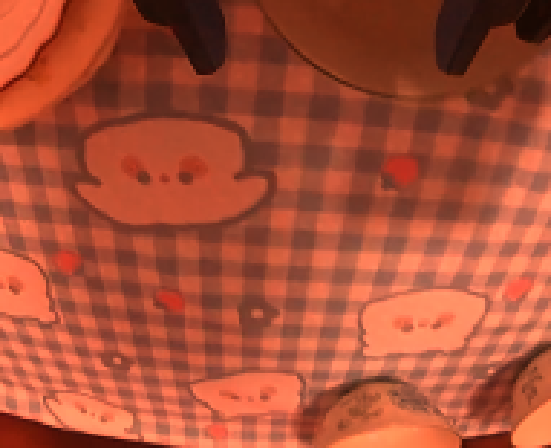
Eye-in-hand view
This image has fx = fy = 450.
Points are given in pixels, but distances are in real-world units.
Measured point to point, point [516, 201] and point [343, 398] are 0.208 meters apart.
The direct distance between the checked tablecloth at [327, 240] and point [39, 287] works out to 0.225 meters.
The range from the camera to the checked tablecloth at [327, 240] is 0.283 meters.
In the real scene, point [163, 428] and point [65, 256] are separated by 0.232 meters, point to point.
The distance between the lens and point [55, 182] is 0.260 meters.
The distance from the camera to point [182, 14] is 0.088 meters.
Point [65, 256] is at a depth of 0.295 meters.
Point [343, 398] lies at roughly 0.349 meters from the camera.
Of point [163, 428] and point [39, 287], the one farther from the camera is point [163, 428].
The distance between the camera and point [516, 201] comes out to 0.264 meters.
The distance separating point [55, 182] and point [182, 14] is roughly 0.210 meters.
